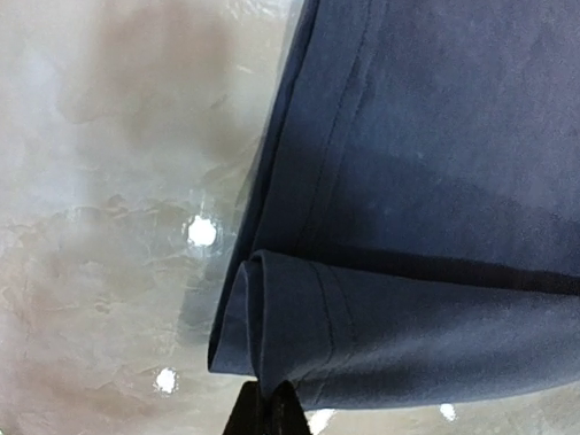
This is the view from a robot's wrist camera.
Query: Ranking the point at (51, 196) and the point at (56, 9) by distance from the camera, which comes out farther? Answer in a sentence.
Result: Of the point at (51, 196) and the point at (56, 9), the camera is farther from the point at (51, 196).
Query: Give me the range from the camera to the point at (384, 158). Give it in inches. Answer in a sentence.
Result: Looking through the camera, the point at (384, 158) is about 5.4 in away.
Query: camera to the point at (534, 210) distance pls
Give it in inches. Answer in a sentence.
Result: As far as I can tell, the point at (534, 210) is 6.3 in from the camera.
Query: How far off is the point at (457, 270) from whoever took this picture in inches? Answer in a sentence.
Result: The estimated depth of the point at (457, 270) from the camera is 6.6 in.
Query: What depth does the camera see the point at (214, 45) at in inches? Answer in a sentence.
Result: From the lens, the point at (214, 45) is about 4.4 in away.
